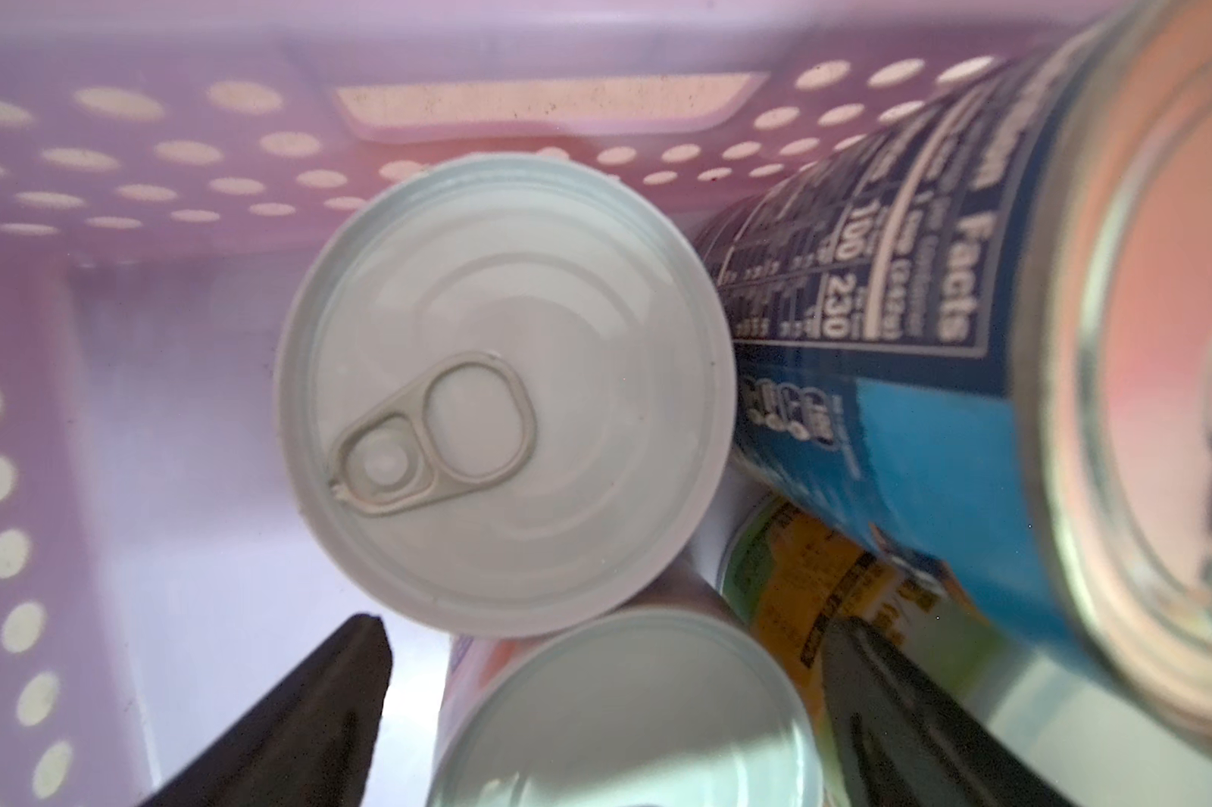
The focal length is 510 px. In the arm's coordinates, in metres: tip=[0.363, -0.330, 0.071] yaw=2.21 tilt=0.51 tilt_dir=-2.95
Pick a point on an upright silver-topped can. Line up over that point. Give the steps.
Upright silver-topped can: pixel (620, 721)
Where the gripper would land: (603, 646)
Offset right in the picture ~ 0.002 m
Offset up in the picture ~ -0.011 m
Picture right, in the arm's axes = (cos(yaw), sin(yaw)) = (cos(2.21), sin(2.21)) = (-0.597, 0.803)
Picture up, in the arm's axes = (-sin(yaw), cos(yaw)) = (-0.803, -0.597)
Move = offset right * picture right + offset up * picture up = 0.002 * (-0.597, 0.803) + (-0.011) * (-0.803, -0.597) = (0.008, 0.008) m
Target = tip + move = (0.363, -0.330) + (0.008, 0.008) = (0.371, -0.322) m
Length of the move = sqrt(0.008**2 + 0.008**2) = 0.011 m
Already lined up (within 0.02 m)? 0.011 < 0.02, so yes
